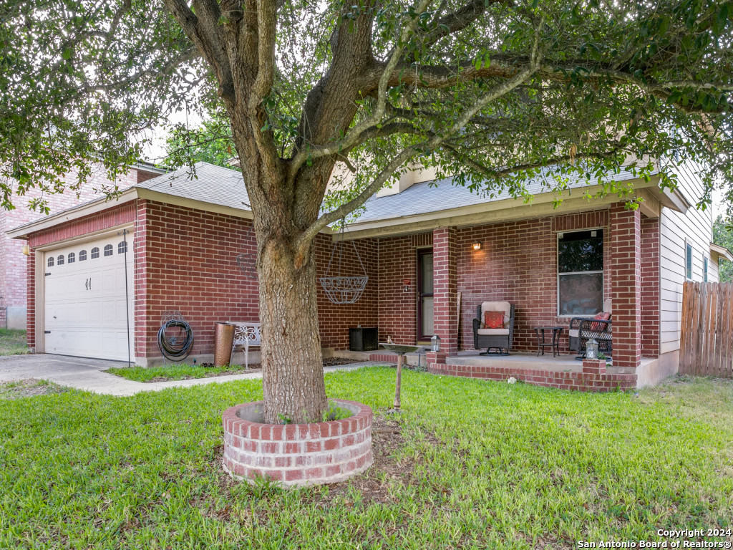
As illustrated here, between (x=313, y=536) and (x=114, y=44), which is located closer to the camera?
(x=313, y=536)

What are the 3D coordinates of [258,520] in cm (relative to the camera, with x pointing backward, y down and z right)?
(-245, 129, -57)

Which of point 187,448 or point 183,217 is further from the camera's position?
point 183,217

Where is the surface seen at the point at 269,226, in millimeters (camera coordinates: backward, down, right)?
(-3193, -332, -667)

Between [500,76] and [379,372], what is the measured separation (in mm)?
5196

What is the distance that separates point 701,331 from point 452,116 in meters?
7.22

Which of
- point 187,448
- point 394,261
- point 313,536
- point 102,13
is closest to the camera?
point 313,536

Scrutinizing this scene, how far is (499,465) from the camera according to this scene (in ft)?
10.5

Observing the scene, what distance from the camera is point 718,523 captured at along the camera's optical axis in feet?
8.04

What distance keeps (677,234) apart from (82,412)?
30.9 ft

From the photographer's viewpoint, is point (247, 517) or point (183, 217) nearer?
point (247, 517)

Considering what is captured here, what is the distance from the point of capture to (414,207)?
885cm

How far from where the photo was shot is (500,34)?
15.4 feet

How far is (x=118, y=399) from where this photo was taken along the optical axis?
5.09 m

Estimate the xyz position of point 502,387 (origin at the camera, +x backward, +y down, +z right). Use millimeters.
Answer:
(-6414, 1547, 1884)

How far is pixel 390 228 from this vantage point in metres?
8.92

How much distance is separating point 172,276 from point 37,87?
3789mm

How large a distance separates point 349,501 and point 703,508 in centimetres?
198

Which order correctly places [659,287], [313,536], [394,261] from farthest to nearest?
1. [394,261]
2. [659,287]
3. [313,536]

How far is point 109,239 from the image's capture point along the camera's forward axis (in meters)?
8.49

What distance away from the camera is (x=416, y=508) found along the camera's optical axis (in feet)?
8.39

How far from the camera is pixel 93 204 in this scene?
8078mm

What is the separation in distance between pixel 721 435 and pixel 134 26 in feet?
23.4
